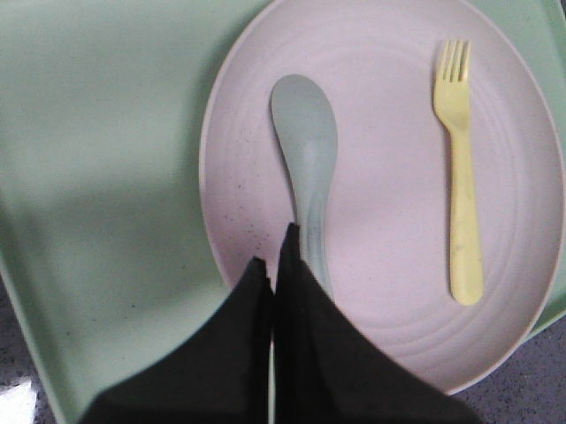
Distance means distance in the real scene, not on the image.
pixel (546, 177) ↔ pixel (303, 287) distance: 9 inches
nearest pick (pixel (145, 334), pixel (546, 177)): pixel (145, 334)
depth reading for pixel (36, 411): 7 inches
distance camera to pixel (303, 287): 4 inches
proximity winner pixel (308, 299) vs pixel (24, 220): pixel (308, 299)
pixel (15, 203) range from camera: 7 inches
distance pixel (36, 411) to pixel (15, 203): 3 inches
